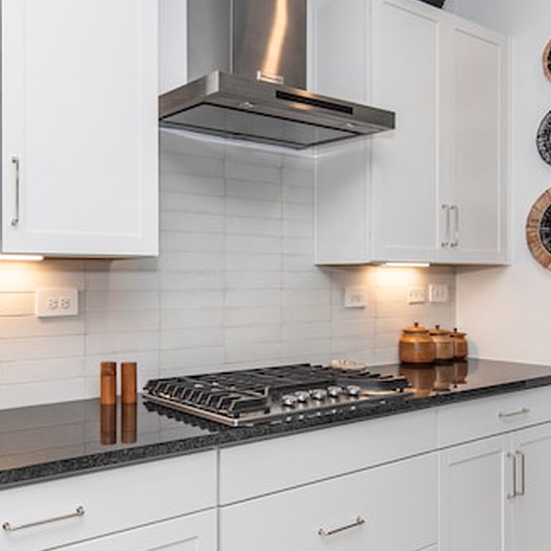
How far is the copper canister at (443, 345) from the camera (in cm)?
309.6
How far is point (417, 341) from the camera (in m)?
3.023
